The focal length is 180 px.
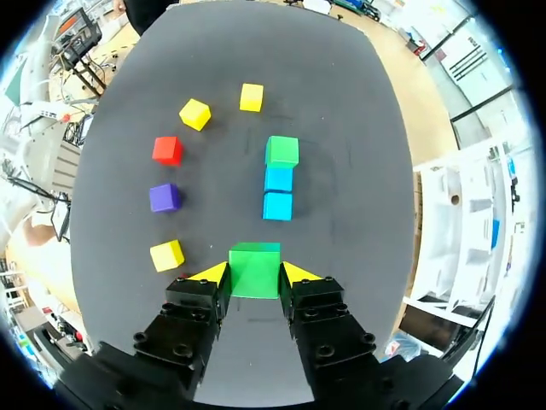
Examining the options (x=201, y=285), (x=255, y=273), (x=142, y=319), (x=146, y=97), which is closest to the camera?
(x=201, y=285)

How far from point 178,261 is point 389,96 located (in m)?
0.537

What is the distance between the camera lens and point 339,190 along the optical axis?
254 millimetres

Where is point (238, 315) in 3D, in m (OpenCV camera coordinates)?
(-0.032, 0.166, 0.216)

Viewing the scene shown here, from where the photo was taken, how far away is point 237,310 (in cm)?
21.7

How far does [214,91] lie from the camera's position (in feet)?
0.817

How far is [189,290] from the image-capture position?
6.5 cm

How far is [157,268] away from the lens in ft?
0.600

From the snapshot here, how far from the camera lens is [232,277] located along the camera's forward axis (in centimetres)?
9.5

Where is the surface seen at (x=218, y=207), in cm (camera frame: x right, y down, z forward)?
(-5.5, 1.1, 23.1)

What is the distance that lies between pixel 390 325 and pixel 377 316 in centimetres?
7.1

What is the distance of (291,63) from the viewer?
0.274 metres

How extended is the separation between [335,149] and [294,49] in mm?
243

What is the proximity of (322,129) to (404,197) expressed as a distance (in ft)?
0.699

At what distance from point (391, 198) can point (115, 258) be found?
47.7cm

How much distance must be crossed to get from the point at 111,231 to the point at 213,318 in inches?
10.05

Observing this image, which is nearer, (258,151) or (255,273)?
(255,273)

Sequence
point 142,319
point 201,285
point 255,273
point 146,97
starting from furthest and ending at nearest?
1. point 146,97
2. point 142,319
3. point 255,273
4. point 201,285

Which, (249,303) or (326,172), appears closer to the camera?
(249,303)

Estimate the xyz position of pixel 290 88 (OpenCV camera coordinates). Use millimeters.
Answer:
(51, -189, 266)

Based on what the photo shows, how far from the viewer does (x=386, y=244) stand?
0.255m

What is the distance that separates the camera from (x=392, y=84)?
0.312m
